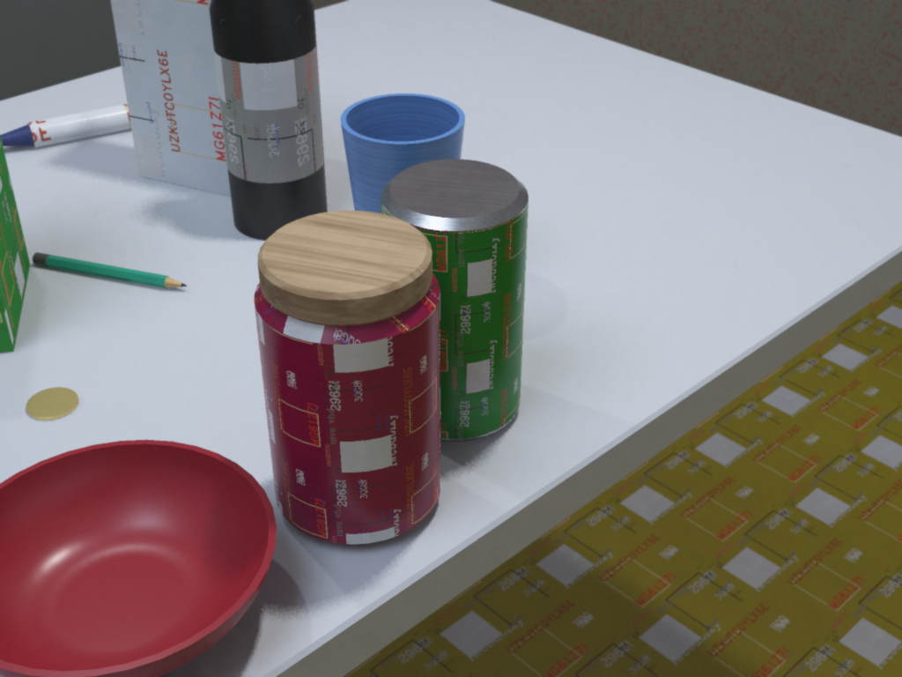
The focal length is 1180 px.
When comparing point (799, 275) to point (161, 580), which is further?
point (799, 275)

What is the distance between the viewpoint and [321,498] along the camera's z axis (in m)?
0.493

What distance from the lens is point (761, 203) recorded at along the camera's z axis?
77.7 cm

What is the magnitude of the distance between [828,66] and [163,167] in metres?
2.467

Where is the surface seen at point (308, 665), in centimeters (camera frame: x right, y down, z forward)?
(-5.6, 13.0, 46.9)

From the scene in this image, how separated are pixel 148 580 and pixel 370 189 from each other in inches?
9.48

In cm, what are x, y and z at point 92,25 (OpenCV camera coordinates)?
(-37.6, -32.9, 124.2)

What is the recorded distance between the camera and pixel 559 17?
127.33 inches

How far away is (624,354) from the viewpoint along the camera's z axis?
633 mm

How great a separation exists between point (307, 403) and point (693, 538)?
1.390m

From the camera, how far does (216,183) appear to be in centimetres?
78.3

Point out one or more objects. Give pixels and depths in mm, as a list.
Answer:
- pencil [105,271]: 694 mm
- bowl [127,558]: 501 mm

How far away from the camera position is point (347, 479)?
48.4 centimetres

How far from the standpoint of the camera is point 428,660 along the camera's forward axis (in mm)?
1571

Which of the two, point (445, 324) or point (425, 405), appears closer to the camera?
point (425, 405)

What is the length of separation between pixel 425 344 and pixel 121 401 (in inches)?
8.08

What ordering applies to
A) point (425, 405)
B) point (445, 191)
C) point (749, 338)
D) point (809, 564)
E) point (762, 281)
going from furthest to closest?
point (809, 564)
point (762, 281)
point (749, 338)
point (445, 191)
point (425, 405)

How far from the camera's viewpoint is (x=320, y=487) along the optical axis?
1.606ft
